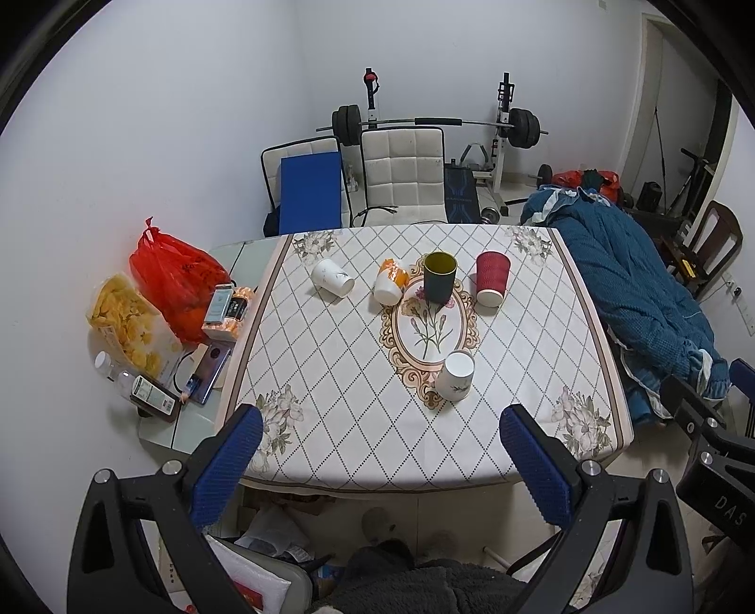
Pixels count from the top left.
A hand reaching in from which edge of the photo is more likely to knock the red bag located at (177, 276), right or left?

Left

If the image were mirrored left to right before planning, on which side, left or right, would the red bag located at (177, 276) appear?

Right

